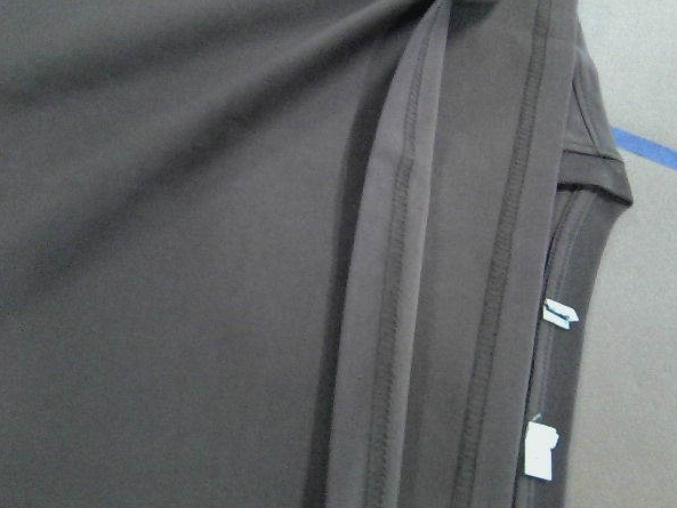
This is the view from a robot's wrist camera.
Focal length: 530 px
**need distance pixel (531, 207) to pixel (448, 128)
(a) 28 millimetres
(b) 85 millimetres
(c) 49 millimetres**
c

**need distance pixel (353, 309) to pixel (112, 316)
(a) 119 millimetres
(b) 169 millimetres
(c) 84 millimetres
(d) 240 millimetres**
c

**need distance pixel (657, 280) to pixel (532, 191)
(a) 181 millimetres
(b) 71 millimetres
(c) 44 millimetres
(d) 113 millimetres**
b

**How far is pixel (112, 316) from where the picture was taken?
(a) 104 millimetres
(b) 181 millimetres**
b

